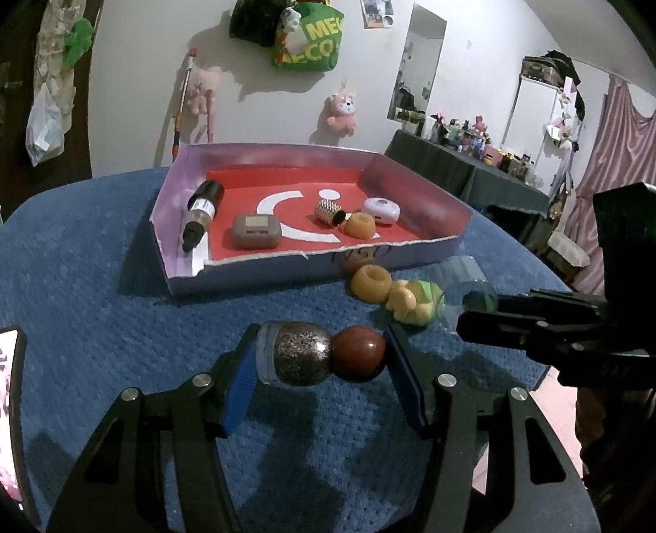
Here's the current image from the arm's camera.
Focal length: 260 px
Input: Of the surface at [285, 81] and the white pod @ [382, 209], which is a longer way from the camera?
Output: The surface at [285, 81]
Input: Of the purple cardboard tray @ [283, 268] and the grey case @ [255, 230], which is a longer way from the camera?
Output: The grey case
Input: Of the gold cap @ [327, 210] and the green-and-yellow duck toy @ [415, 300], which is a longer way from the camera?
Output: The gold cap
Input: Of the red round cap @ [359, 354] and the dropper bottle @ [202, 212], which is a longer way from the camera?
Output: The dropper bottle
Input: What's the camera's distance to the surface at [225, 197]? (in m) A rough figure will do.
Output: 0.32 meters
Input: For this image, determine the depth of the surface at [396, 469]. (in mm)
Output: 108 millimeters
